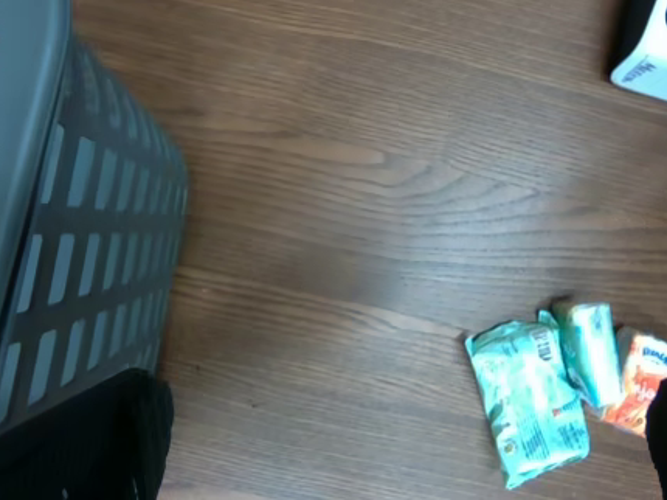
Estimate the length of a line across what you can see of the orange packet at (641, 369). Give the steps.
Real size: about 7.4 cm
Edges: (619, 425), (654, 337)
Size in the image = sqrt((654 - 619)^2 + (425 - 337)^2) = 95 px
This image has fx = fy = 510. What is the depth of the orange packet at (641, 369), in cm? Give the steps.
Depth = focal length * real size / size in the image = 510 * 7.4 / 95 = 39.7 cm
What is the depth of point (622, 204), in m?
0.428
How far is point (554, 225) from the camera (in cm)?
42.1
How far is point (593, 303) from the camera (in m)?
0.423
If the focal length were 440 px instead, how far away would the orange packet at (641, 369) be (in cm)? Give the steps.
Depth = focal length * real size / size in the image = 440 * 7.4 / 95 = 34.3 cm
